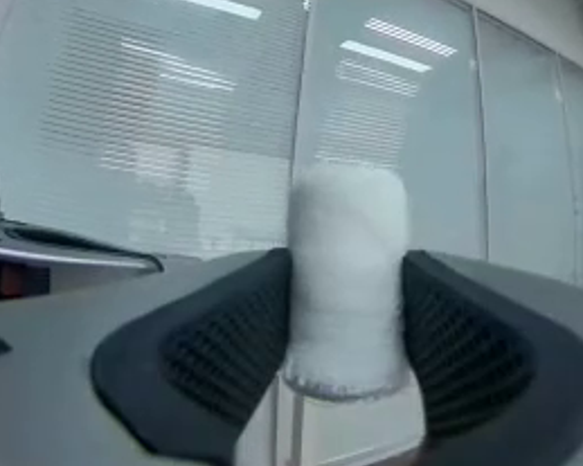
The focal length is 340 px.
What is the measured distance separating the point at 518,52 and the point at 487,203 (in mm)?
1072

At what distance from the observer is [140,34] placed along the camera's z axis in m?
0.967

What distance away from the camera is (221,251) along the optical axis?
46.13 inches

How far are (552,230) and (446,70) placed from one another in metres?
1.296

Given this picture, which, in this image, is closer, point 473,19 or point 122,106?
point 122,106

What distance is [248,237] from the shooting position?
3.925 ft

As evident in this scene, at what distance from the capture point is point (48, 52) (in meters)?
0.877

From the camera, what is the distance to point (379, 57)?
1288 millimetres

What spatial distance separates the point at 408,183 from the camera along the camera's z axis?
55.13 inches

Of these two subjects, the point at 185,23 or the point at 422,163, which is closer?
the point at 185,23

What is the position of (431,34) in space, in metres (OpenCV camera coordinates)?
(0.695, -0.942, 1.382)

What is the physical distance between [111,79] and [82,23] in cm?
22.2

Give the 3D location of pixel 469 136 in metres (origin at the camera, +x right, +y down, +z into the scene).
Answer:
(0.890, -0.434, 1.517)

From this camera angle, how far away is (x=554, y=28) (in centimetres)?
181.7

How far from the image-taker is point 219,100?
1094mm

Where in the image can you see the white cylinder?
(350, 278)

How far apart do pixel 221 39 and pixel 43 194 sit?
770mm

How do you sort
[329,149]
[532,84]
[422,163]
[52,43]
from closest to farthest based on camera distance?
[52,43] → [329,149] → [422,163] → [532,84]
